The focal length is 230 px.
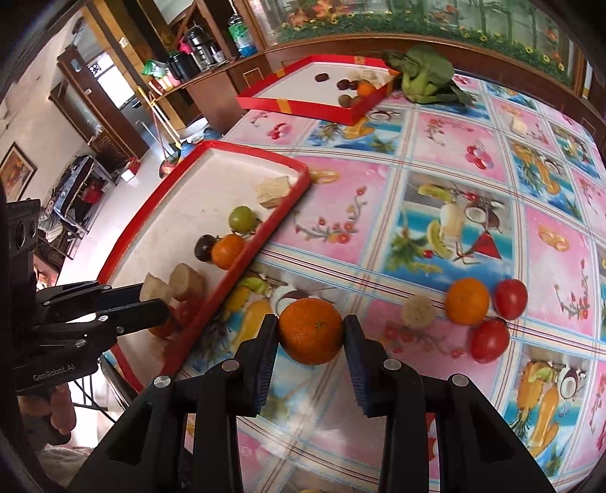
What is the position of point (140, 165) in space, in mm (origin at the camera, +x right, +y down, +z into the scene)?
(-2362, -1333, 2424)

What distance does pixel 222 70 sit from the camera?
94.7 cm

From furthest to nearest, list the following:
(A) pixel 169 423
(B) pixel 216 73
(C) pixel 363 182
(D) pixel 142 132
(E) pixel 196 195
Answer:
(D) pixel 142 132
(B) pixel 216 73
(E) pixel 196 195
(C) pixel 363 182
(A) pixel 169 423

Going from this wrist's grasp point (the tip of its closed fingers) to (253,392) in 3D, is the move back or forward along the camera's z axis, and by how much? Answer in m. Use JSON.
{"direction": "back", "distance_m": 0.061}

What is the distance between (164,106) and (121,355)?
6.826ft

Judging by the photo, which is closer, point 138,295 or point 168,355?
point 138,295

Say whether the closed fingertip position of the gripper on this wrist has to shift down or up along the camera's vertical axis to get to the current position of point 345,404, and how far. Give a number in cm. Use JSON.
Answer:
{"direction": "down", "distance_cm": 7.0}

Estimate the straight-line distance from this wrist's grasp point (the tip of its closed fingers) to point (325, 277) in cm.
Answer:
7.5

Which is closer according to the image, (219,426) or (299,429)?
(219,426)

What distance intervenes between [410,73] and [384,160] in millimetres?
186

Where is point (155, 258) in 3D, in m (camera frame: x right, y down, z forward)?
(-0.200, -0.003, 0.255)

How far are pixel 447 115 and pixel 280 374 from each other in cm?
40.3

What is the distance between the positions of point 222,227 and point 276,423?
206 millimetres

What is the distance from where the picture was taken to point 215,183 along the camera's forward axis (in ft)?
0.946

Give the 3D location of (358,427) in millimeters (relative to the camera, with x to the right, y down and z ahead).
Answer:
(36, 122, 137)

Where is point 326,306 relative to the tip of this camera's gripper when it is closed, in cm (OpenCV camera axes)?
(0.8, -1.4, -1.3)

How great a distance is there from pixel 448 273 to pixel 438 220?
0.180 ft

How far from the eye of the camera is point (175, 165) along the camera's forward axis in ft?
5.841

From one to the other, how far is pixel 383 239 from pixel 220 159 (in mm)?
269

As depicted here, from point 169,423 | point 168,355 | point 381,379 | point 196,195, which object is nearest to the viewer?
point 169,423

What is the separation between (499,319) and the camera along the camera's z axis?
5.52 inches

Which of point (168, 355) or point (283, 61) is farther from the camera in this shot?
point (283, 61)

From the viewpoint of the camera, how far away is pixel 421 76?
242 mm

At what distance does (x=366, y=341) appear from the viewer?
0.095 m

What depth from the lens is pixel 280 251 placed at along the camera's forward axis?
22.4 cm

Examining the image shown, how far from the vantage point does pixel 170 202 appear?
298mm

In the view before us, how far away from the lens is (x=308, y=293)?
19.7 centimetres
